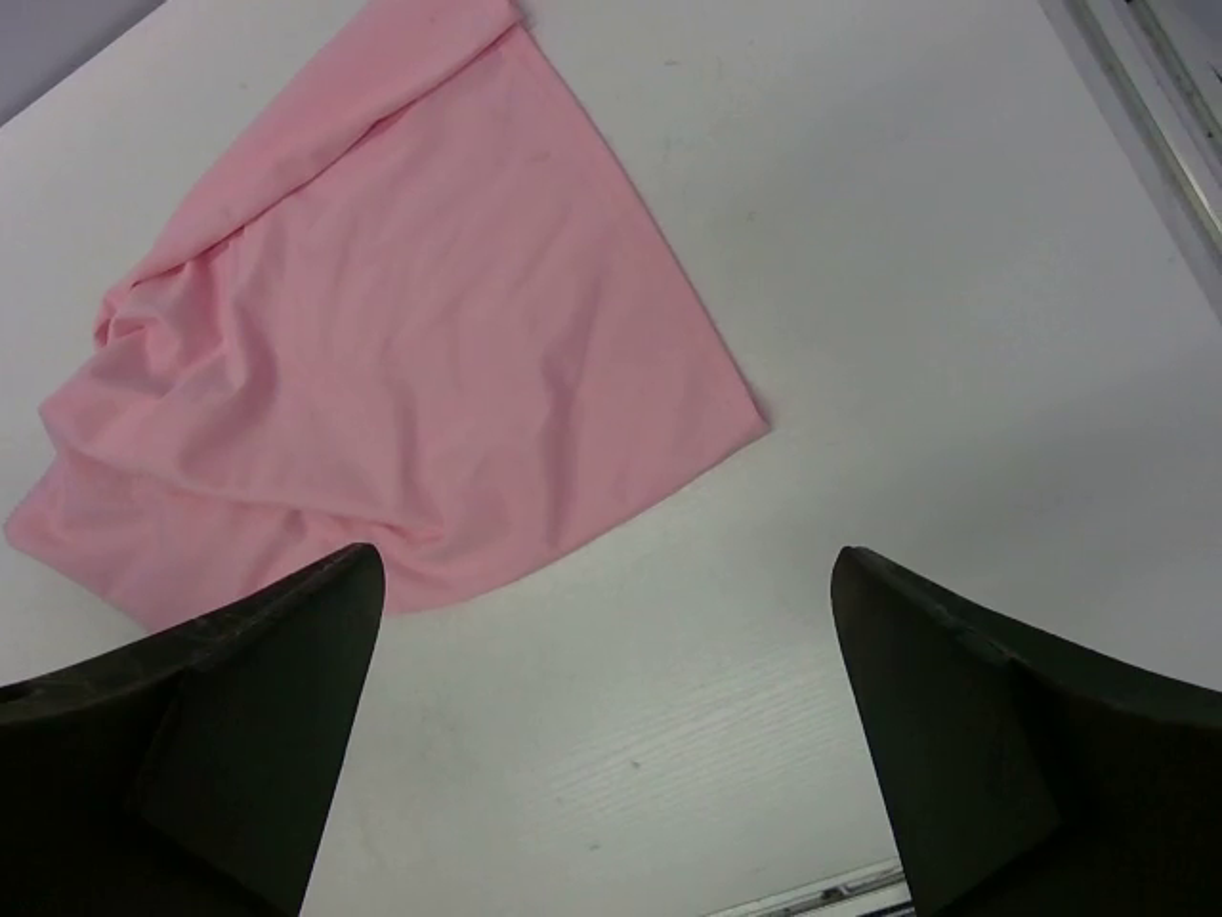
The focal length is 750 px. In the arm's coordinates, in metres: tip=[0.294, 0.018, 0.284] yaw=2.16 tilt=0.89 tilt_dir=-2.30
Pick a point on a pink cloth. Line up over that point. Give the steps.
Pink cloth: at (413, 333)
Spot straight below the gripper: (745, 485)
Offset right in the image ≈ -0.209 m
Offset up in the image ≈ 0.092 m
Image right, in the arm's axes = (cos(yaw), sin(yaw)) = (cos(2.16), sin(2.16)) = (-0.556, 0.831)
Image up, in the arm's axes = (-sin(yaw), cos(yaw)) = (-0.831, -0.556)
Move = offset right × image right + offset up × image up = -0.209 × (-0.556, 0.831) + 0.092 × (-0.831, -0.556) = (0.040, -0.225) m
Goal = tip + move = (0.294, 0.018) + (0.040, -0.225) = (0.334, -0.207) m
Length of the move = √(0.040² + (-0.225)²) = 0.229 m
Lined up before the move (within 0.02 m)? 0.229 ≥ 0.02, so no
